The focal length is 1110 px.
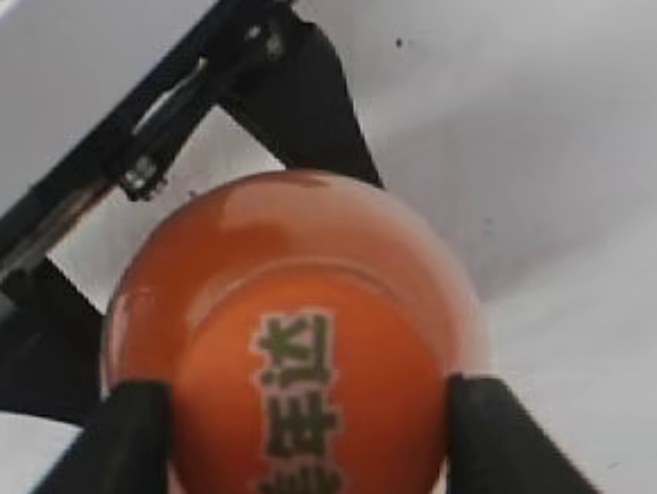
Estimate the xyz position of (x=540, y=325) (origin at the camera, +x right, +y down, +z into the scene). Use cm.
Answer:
(6.8, 2.5, 35.5)

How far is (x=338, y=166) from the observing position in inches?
9.42

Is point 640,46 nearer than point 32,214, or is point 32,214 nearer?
point 32,214

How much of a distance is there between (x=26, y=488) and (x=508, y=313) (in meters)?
0.161

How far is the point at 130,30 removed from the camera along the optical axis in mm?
149

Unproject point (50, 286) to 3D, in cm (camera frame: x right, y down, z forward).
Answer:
(-6.0, 0.9, 24.1)

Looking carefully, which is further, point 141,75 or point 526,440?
point 141,75

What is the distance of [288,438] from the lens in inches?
4.37

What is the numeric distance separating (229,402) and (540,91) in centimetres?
26.6

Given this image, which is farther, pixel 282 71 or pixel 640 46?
pixel 640 46

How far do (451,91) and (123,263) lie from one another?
0.389ft

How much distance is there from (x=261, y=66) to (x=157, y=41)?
0.263ft

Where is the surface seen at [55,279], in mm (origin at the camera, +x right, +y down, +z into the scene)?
(-61, 7, 247)

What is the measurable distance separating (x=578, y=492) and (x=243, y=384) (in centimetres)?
3.5

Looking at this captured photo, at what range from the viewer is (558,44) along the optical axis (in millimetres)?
358

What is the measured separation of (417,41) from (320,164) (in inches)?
5.18

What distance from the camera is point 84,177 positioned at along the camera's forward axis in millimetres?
216

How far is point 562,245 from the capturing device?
1.169 ft

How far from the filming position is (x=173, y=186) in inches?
13.83

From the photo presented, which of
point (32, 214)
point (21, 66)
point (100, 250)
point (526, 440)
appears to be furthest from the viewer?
point (100, 250)

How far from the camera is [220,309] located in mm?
116

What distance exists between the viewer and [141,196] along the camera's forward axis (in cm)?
21.2

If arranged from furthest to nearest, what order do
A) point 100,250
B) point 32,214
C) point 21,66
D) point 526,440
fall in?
1. point 100,250
2. point 32,214
3. point 21,66
4. point 526,440
